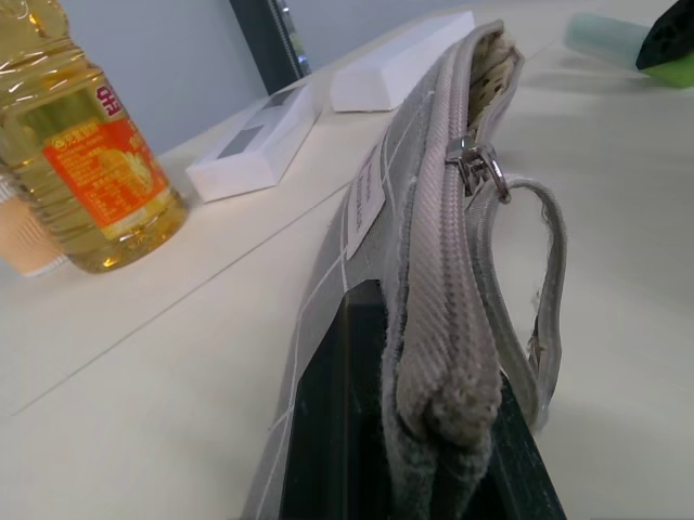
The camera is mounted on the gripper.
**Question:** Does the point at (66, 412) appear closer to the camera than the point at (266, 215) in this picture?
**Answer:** Yes.

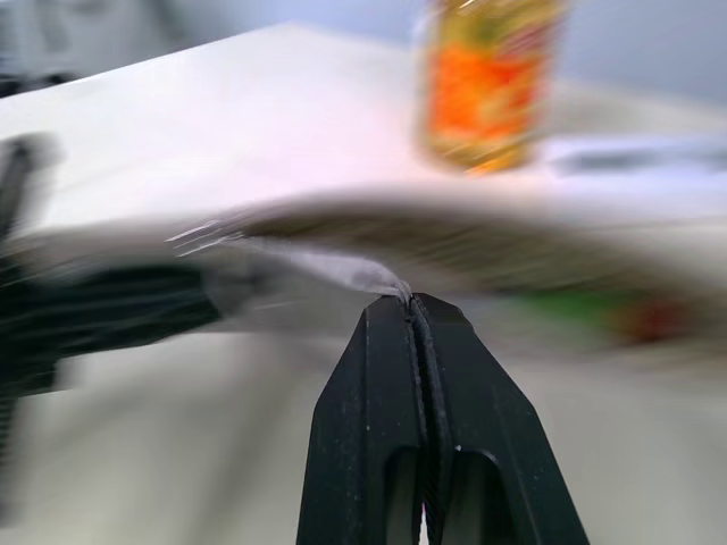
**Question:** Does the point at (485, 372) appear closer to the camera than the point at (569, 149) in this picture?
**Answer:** Yes.

